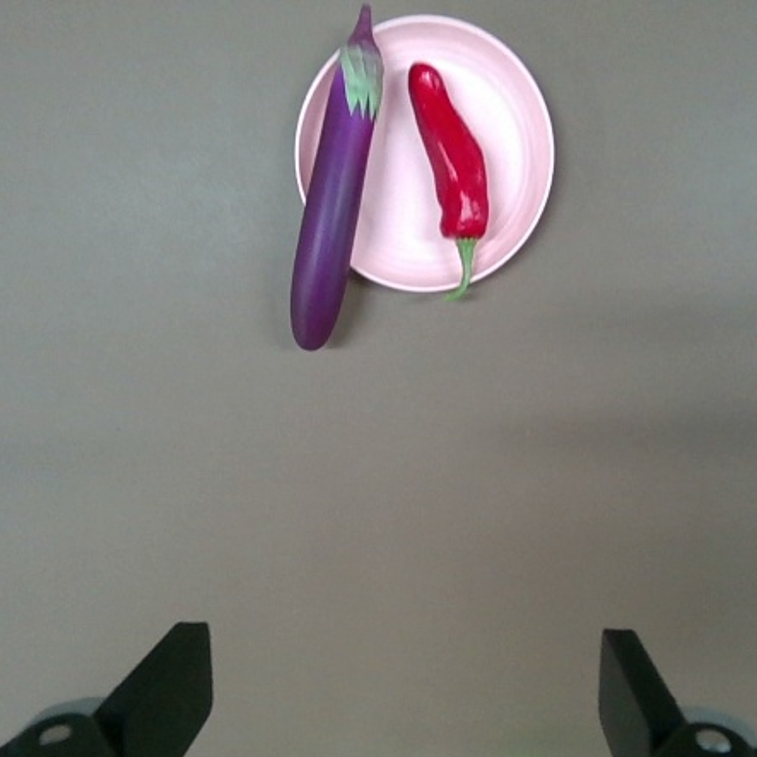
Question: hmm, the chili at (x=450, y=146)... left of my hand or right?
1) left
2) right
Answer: 2

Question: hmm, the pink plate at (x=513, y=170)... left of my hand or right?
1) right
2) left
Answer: 1

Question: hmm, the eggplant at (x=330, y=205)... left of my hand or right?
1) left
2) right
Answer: 1

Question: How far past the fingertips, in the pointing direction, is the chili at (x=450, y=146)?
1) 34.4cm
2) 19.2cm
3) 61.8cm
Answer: 1

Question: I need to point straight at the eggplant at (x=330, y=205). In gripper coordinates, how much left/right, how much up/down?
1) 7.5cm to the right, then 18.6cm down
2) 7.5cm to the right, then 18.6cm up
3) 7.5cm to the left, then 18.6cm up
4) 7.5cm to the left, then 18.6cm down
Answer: 3

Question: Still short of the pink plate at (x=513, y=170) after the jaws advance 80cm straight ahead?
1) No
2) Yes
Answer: 1

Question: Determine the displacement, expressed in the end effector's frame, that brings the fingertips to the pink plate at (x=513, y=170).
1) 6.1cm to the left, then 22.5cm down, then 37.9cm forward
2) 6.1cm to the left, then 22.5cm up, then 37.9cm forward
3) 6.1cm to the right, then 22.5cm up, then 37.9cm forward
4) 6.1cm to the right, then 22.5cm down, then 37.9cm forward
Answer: 3

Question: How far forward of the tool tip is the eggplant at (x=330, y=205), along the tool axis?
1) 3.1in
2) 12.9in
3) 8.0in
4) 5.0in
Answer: 2

